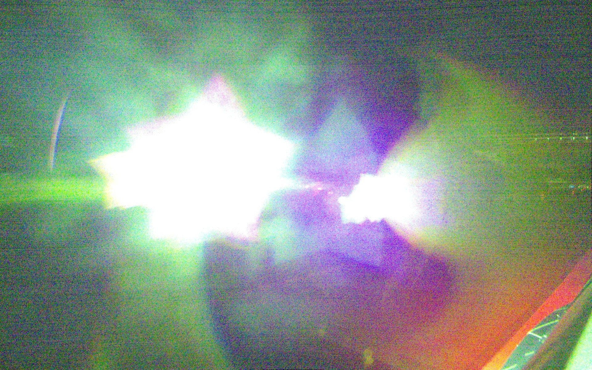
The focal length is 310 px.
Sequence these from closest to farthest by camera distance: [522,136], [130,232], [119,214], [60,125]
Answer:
[130,232], [119,214], [60,125], [522,136]

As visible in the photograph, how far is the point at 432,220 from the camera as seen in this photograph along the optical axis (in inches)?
510

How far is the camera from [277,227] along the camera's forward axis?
9.68 metres

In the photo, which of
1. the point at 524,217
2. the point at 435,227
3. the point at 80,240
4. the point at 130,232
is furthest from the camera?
the point at 524,217

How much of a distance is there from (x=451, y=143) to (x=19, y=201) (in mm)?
43955

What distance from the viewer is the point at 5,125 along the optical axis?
26.3 meters

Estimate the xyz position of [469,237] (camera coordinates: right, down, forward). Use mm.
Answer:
(5054, 1530, 8708)

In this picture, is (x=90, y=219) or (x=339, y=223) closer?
(x=90, y=219)

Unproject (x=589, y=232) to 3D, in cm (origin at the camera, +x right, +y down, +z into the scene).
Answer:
(952, 156, 978)

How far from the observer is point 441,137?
40.4m

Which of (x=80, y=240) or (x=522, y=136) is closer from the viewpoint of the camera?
(x=80, y=240)

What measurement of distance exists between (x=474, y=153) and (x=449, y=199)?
23.0 m

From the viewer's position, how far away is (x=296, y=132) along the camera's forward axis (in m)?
42.0

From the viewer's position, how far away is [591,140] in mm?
38334

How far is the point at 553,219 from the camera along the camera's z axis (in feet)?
43.4

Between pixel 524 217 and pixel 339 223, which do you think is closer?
pixel 339 223

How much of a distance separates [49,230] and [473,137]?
49.2 metres

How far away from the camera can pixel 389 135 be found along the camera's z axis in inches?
1583

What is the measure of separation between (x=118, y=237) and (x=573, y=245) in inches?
440

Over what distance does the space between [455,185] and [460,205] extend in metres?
12.5

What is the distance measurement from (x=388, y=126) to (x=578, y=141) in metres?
23.5

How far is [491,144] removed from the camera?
4343 centimetres

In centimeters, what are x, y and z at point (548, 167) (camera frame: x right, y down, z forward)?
(3010, -157, 3600)
